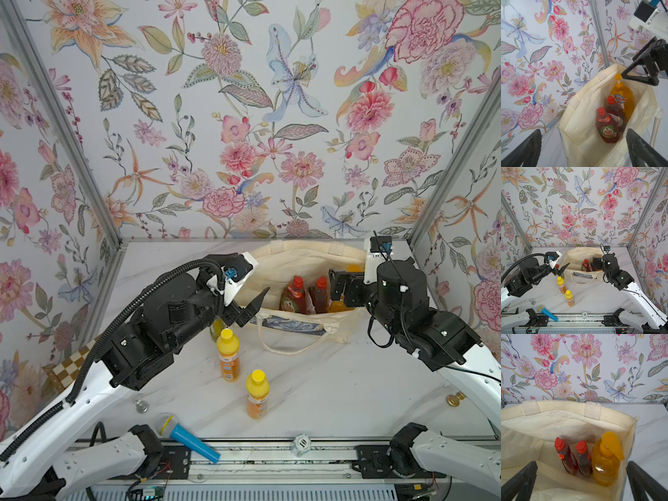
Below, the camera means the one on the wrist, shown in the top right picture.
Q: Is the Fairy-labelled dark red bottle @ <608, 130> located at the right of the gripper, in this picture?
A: yes
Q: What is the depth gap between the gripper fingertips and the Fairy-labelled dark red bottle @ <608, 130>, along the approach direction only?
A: 8.2 in
